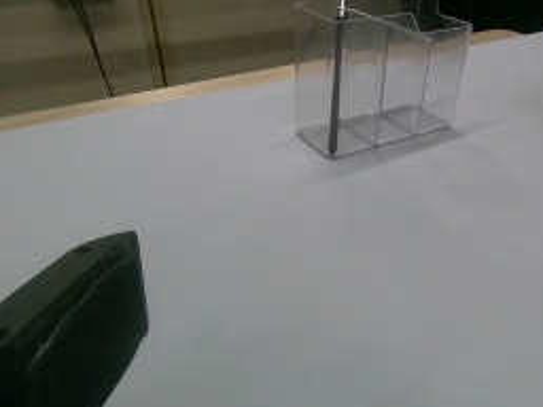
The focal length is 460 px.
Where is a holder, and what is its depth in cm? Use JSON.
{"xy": [399, 43], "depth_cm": 32.1}
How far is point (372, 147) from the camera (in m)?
0.360
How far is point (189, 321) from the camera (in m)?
0.222
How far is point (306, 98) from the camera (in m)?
0.350
